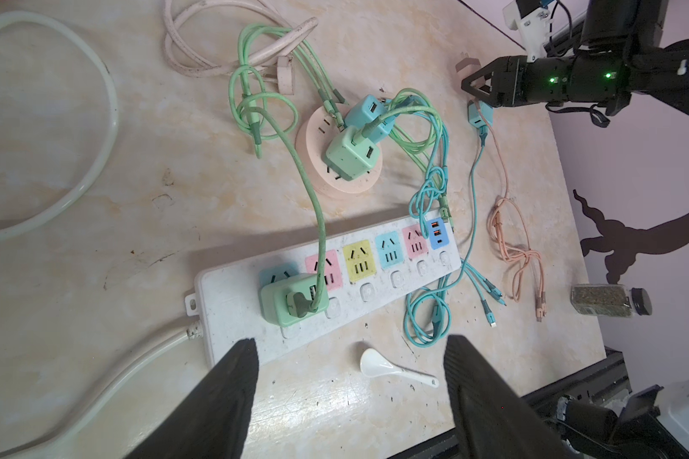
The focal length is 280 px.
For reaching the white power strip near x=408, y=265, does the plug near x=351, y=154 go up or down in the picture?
Down.
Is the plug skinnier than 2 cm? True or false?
False.
